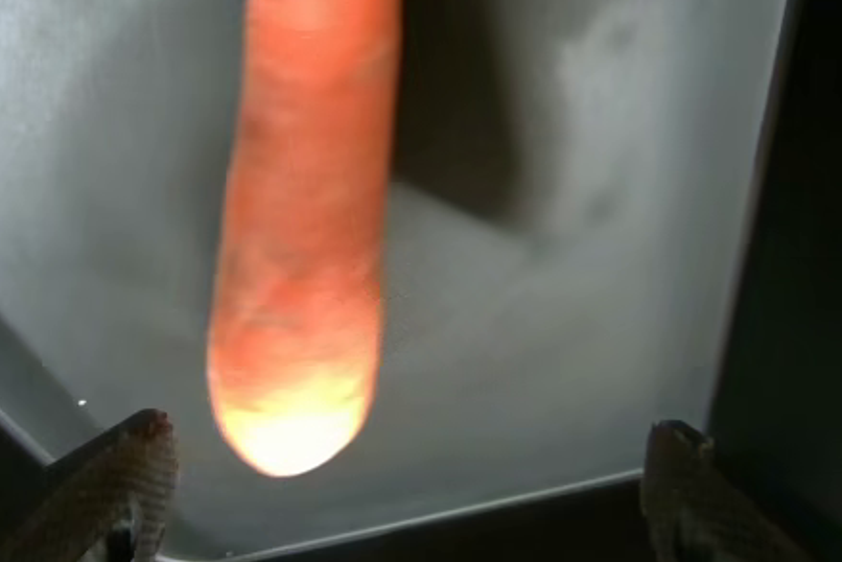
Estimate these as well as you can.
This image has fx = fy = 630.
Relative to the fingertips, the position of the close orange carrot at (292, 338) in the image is higher.
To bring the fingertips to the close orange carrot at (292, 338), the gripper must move 0.016 meters to the left, 0.017 meters up and 0.003 meters forward.
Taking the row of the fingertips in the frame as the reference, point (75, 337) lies above it.
